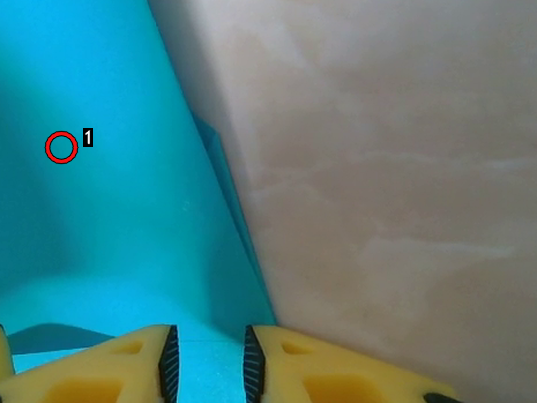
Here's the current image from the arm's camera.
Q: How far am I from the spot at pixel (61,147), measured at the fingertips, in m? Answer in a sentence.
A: The separation between the fingertips and the spot at pixel (61,147) measures 0.062m.
